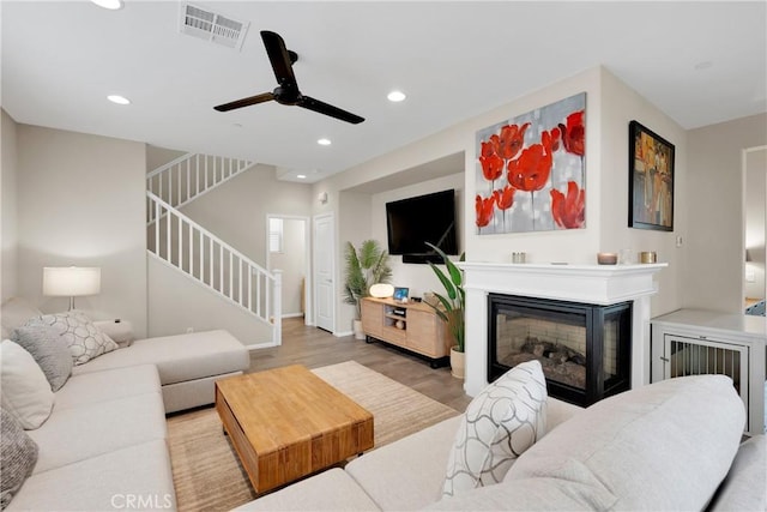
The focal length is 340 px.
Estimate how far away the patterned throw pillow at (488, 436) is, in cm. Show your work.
Edges: (545, 377), (442, 489)
Physical size ≈ 43.3 cm
Size in pixels = √((545 − 442)² + (489 − 377)²) = 152 px
Depth = focal length × physical size ÷ size in pixels = 340 × 43.3 ÷ 152 = 96.9 cm
